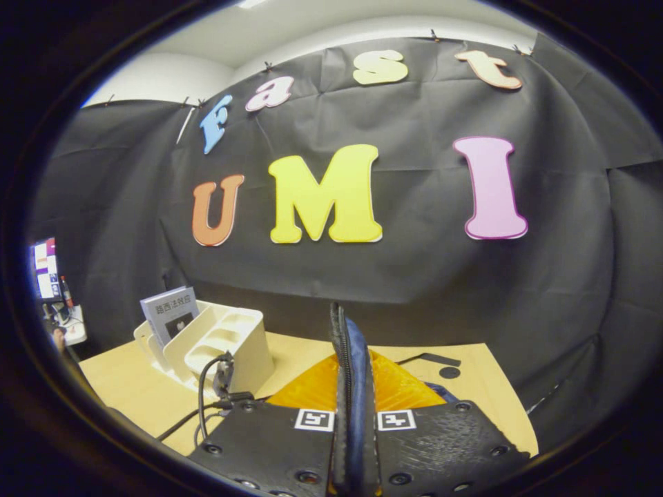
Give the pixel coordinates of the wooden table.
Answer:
[121,386]

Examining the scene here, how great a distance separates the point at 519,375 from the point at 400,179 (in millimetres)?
769

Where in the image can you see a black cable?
(201, 391)

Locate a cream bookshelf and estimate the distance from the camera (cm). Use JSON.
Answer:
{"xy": [218, 341], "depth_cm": 40.5}

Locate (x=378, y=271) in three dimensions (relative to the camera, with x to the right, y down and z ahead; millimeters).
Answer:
(119, 65, 570)

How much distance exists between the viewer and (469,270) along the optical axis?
0.474 m

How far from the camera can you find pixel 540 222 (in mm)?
377

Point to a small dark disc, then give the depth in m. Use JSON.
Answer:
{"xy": [449, 373], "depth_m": 0.429}

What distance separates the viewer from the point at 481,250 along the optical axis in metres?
0.455

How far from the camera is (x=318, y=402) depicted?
7.6cm

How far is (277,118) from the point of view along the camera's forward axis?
0.699 meters

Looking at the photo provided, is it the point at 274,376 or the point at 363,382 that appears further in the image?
the point at 274,376

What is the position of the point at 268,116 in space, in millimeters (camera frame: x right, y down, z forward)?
(-254, -584, 716)

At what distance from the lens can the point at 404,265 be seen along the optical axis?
1.776 feet

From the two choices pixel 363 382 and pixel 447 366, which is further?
pixel 447 366

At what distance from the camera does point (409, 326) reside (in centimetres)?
56.0

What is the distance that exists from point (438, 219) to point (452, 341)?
393 mm

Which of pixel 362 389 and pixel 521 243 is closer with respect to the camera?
pixel 362 389

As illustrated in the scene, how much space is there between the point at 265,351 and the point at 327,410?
0.472 metres

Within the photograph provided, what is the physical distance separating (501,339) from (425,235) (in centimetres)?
41.7

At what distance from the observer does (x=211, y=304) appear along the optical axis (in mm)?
517
